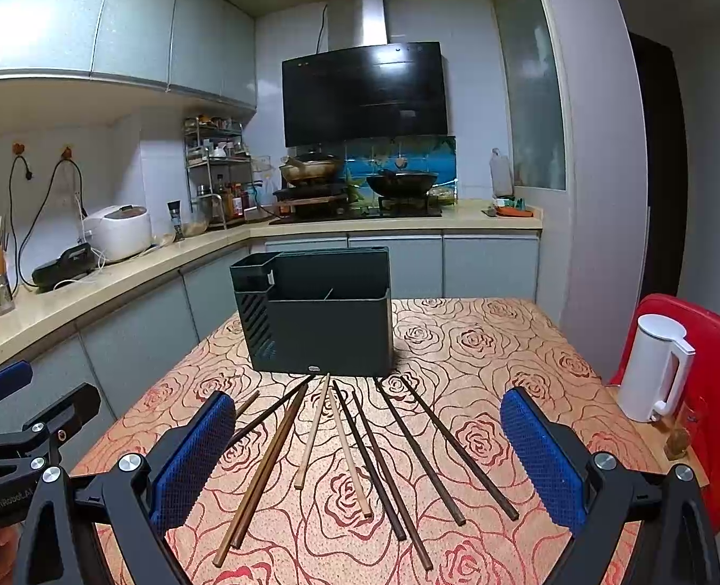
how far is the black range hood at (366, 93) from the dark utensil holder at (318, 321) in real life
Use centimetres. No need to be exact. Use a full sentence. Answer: From the dark utensil holder at (318, 321) to the black range hood at (366, 93) it is 147 cm.
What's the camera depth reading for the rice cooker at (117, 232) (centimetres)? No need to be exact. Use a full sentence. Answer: From the lens, the rice cooker at (117, 232) is about 96 cm away.
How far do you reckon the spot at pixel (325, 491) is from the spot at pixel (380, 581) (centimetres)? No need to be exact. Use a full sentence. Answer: Between the spot at pixel (325, 491) and the spot at pixel (380, 581), the distance is 11 cm.
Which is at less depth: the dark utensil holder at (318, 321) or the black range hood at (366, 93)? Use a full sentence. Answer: Of the dark utensil holder at (318, 321) and the black range hood at (366, 93), the shallower in depth is the dark utensil holder.
